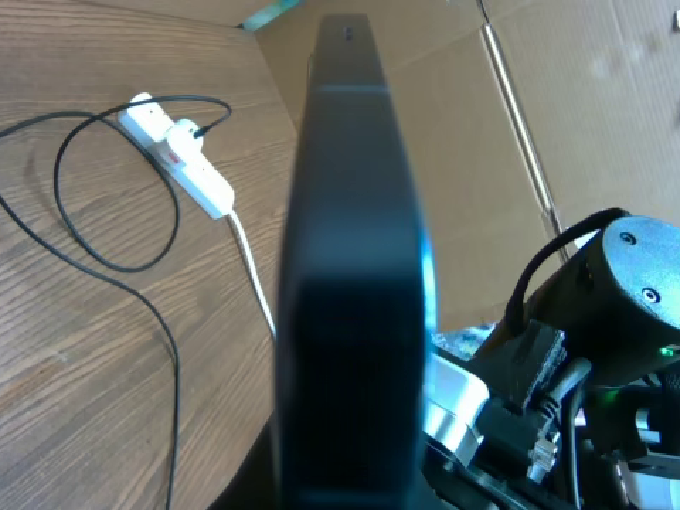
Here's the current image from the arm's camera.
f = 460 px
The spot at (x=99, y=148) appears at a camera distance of 21.5 in.
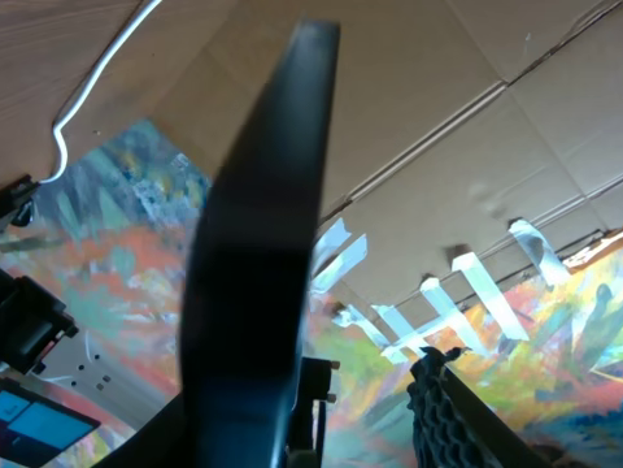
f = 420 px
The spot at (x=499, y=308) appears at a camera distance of 42.4 in.
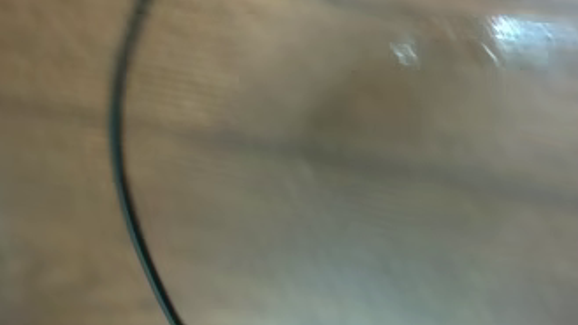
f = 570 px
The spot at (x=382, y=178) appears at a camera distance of 9.7 in.
